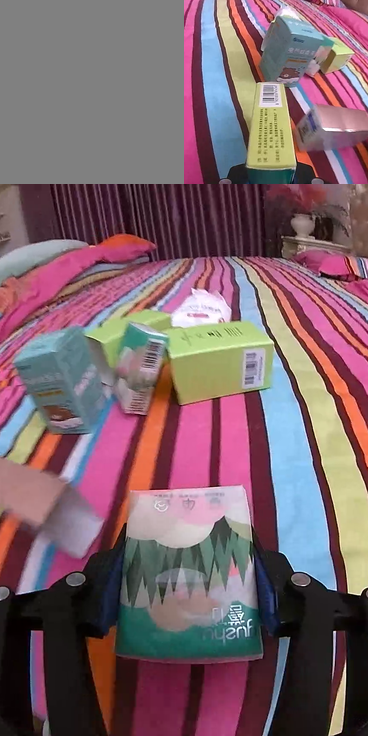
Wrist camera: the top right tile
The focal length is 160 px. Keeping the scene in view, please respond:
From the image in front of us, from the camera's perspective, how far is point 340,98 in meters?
0.250

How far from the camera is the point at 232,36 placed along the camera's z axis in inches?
10.79

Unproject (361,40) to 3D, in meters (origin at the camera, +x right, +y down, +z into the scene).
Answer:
(0.391, -0.254, 0.638)

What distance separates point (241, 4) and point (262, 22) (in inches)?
5.58

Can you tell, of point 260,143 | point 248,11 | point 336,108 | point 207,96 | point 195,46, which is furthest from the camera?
point 248,11

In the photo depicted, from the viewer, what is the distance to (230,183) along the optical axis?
0.228ft

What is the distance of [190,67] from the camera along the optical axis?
0.189 meters

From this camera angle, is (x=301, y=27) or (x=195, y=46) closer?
(x=301, y=27)

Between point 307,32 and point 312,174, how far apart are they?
0.142 meters

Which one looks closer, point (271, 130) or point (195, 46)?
point (271, 130)

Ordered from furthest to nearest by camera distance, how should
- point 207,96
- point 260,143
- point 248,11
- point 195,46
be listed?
point 248,11, point 195,46, point 207,96, point 260,143

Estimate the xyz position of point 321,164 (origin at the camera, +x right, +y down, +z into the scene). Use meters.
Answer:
(0.050, 0.076, 0.153)

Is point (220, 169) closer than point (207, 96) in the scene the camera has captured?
Yes

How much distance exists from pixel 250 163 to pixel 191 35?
25.6 cm

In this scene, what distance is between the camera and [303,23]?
0.603ft

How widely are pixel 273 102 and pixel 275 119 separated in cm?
1.7

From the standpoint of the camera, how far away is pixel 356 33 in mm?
667

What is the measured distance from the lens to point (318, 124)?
12.8cm

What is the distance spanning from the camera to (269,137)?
3.25 inches

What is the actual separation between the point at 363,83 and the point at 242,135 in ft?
0.980

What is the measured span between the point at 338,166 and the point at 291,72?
127 millimetres

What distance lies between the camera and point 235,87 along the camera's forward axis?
189 mm

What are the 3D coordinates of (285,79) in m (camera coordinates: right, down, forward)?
(0.013, -0.017, 0.205)
